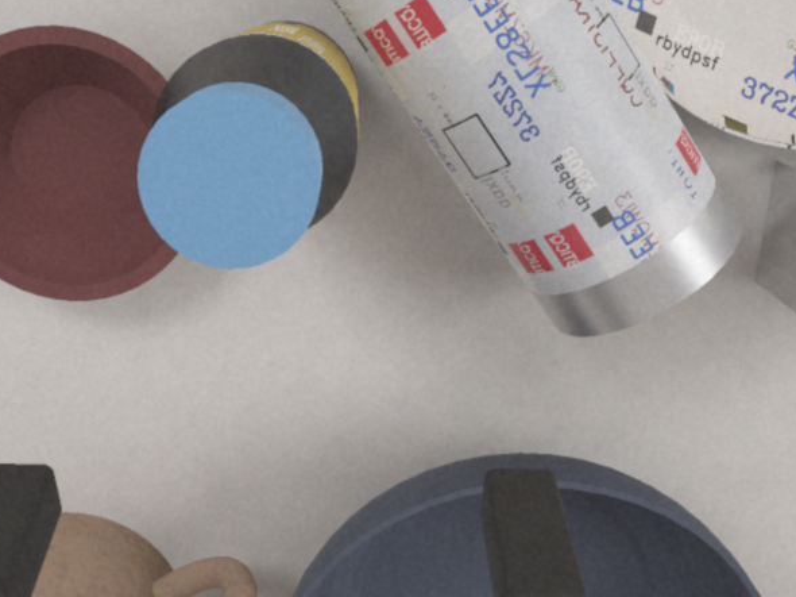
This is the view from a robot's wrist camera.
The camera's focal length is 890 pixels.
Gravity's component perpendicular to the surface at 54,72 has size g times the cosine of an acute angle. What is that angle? 52°
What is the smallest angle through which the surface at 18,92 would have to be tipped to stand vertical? 39°
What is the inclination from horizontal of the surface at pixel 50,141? 0°
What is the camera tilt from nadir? 20°
